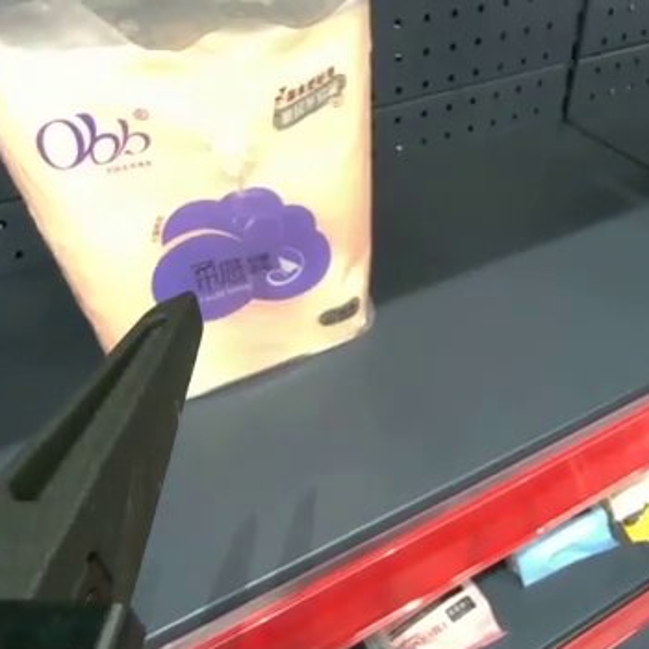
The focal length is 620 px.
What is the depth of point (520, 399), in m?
0.341
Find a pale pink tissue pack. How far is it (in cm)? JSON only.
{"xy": [173, 110], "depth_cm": 25.0}
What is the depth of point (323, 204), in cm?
30.6
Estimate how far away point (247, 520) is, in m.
0.302
